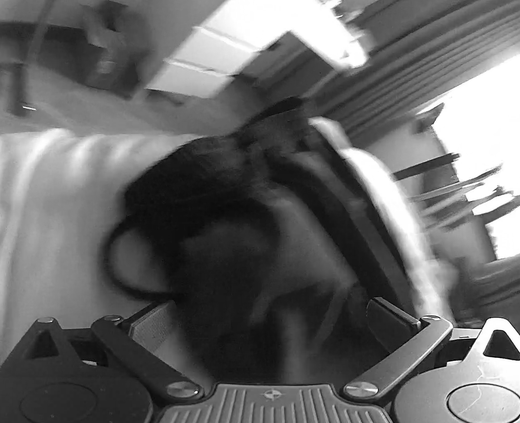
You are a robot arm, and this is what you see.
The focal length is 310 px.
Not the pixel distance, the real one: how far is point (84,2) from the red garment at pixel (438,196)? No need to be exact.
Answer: That's roughly 1908 millimeters.
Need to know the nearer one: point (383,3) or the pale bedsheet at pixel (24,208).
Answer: The pale bedsheet at pixel (24,208) sits closer.
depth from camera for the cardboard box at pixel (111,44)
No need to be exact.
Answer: Somewhere near 871 millimeters.
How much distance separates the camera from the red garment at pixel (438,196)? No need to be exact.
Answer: Roughly 1418 millimeters from the viewpoint.
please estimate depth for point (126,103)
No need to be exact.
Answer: 1080 millimeters or so.
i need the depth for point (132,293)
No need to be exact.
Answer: It's roughly 174 millimeters from the lens.
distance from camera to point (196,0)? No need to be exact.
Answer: 899 millimeters.
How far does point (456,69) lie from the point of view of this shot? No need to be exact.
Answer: Depth: 1570 millimeters.
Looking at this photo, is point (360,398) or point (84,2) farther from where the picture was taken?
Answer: Point (84,2) is the more distant one.
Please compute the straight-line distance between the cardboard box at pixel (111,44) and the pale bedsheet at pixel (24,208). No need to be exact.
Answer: Looks like 1009 millimeters.
